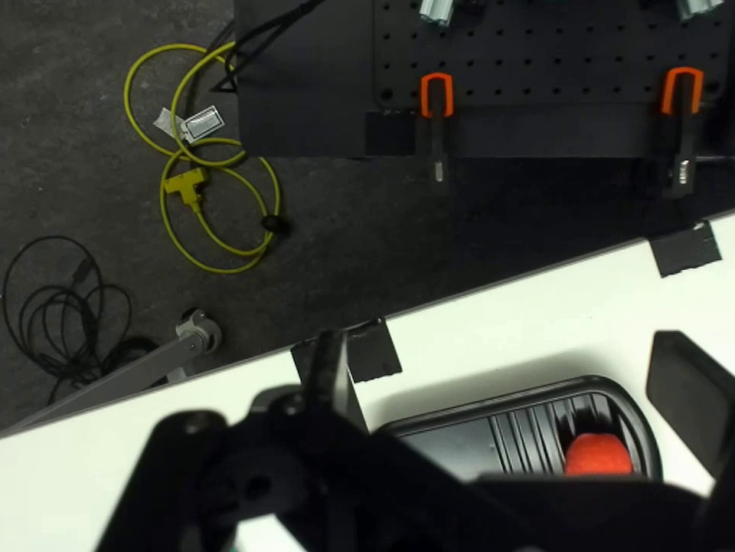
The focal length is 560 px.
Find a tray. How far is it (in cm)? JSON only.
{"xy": [445, 443], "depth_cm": 53.9}
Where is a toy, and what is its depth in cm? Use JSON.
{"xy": [598, 454], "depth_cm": 47.0}
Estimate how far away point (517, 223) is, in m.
1.311
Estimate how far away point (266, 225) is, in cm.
139.2
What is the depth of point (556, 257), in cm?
130.6
